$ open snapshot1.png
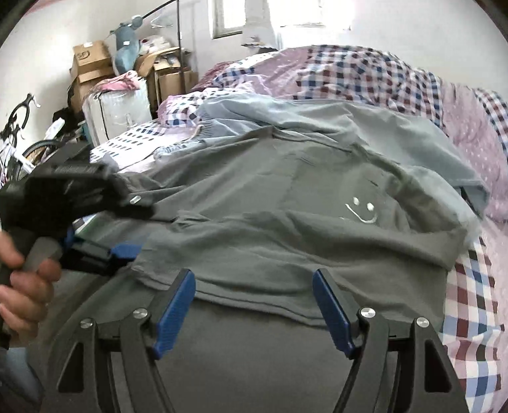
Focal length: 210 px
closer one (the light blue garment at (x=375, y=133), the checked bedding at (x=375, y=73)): the light blue garment
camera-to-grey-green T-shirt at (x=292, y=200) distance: 27 centimeters
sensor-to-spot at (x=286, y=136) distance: 41 centimeters
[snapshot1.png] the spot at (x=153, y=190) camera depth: 29 centimeters
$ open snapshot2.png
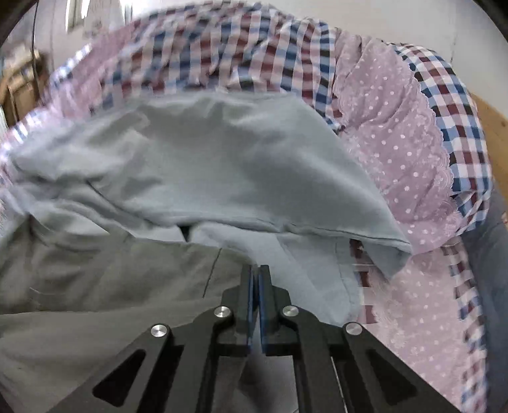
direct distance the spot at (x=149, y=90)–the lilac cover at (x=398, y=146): 49 centimeters
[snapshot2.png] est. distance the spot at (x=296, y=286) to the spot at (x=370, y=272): 14 centimeters
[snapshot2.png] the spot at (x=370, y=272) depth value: 24 centimeters
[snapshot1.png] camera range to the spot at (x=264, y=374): 10 centimeters
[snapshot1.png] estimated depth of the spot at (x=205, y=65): 126 centimeters
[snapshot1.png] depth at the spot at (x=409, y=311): 13 centimeters
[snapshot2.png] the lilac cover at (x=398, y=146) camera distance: 30 centimeters
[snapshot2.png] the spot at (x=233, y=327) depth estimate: 7 centimeters
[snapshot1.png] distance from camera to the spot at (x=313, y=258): 19 centimeters
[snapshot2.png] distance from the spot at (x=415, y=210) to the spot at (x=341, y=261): 19 centimeters
